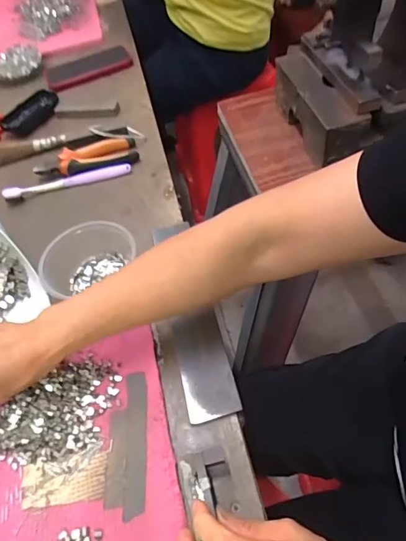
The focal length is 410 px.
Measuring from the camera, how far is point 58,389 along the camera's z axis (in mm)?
398

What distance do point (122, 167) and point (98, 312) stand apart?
0.998 ft

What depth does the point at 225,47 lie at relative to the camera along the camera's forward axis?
112.2cm

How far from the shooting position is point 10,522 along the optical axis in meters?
0.345

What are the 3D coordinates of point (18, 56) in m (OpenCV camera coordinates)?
(-0.362, -0.419, 0.812)

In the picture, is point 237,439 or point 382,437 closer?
point 237,439

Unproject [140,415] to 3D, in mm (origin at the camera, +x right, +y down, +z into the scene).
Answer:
(-58, 135, 384)

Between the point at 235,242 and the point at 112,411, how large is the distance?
0.197m

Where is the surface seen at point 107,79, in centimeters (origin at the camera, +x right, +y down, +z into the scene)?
(-17.2, -34.6, 75.0)

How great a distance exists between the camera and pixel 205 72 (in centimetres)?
121.5

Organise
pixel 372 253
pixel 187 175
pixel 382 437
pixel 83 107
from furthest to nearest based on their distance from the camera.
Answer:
pixel 187 175 > pixel 83 107 > pixel 382 437 > pixel 372 253

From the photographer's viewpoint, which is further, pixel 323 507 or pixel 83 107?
pixel 83 107

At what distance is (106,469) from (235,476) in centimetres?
11.2

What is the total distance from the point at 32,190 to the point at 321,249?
44.2 centimetres

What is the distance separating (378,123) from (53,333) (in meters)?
0.484

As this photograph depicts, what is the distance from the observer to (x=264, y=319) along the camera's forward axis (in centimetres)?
80.5

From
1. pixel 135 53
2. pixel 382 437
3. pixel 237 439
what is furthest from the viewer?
pixel 135 53

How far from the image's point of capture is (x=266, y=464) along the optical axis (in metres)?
0.523

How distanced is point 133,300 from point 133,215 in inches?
9.05

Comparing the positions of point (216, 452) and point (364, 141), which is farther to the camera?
point (364, 141)

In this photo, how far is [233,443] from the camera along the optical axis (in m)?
0.372

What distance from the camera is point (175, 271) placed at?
35.0cm

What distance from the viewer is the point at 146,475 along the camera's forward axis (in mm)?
356
